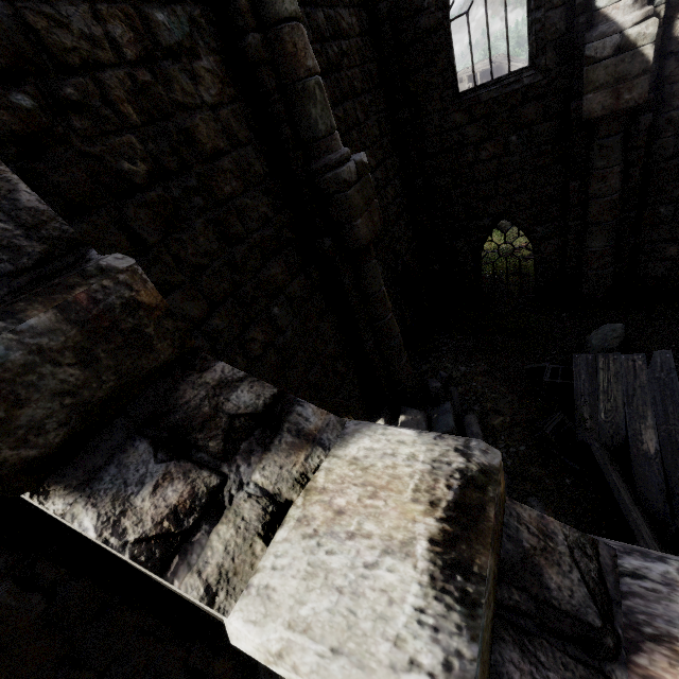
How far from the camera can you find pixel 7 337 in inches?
38.3

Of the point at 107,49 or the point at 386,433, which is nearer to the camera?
the point at 386,433

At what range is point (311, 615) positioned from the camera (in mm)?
900

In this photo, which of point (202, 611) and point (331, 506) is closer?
point (331, 506)

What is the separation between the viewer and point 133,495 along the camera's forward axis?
1136mm

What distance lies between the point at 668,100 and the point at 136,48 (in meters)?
9.30

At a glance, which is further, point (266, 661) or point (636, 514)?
point (636, 514)

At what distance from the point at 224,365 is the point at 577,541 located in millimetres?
1550

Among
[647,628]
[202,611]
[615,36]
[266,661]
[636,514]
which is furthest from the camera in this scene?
[615,36]

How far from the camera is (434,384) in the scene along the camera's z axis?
8.23 m

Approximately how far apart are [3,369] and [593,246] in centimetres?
1060

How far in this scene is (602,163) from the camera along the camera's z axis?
7.35 meters

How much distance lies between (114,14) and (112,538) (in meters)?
4.35

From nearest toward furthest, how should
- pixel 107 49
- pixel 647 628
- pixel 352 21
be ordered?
pixel 647 628, pixel 107 49, pixel 352 21

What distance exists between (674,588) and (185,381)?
75.2 inches

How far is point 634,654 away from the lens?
1.05m

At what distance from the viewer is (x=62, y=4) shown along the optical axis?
2.77m

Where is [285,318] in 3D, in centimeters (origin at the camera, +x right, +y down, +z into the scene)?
(-82, -32, 519)

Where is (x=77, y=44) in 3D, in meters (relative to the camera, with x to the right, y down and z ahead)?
(-2.20, -2.49, 2.86)

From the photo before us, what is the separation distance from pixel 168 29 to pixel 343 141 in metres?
3.61

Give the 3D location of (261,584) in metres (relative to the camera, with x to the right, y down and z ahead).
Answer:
(-0.23, 0.72, 1.00)

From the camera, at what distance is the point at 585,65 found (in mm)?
6324

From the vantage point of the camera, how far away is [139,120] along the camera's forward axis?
3299mm
